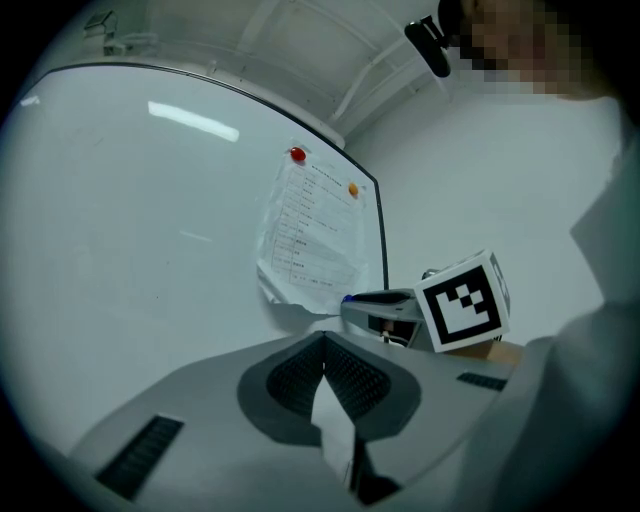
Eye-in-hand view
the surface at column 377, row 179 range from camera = 1.274 meters
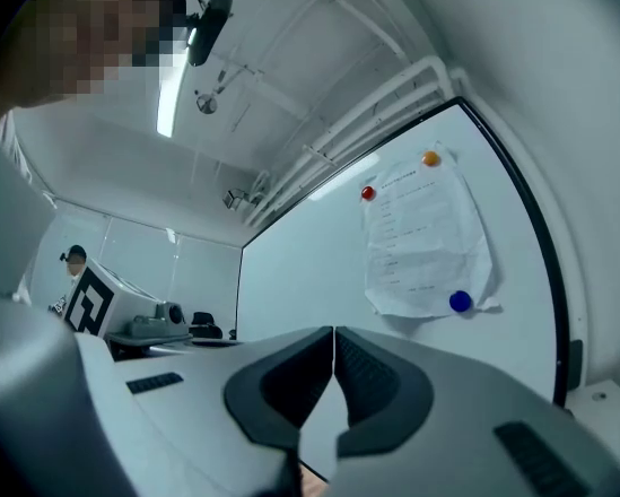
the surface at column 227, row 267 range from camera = 2.794 meters
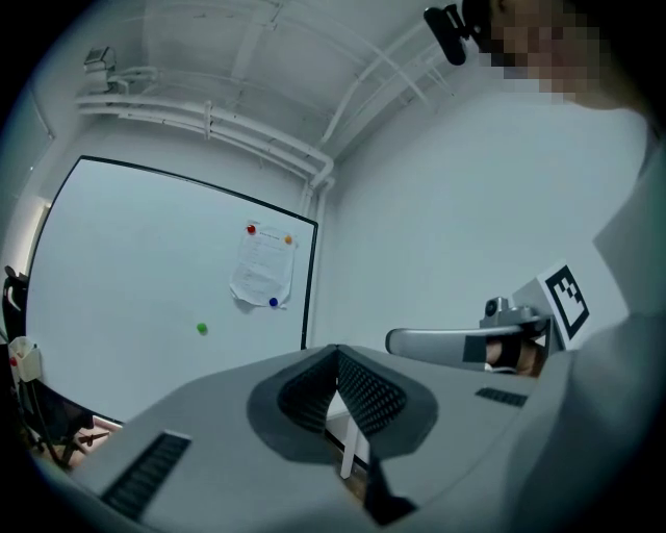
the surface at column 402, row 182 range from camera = 1.163 meters
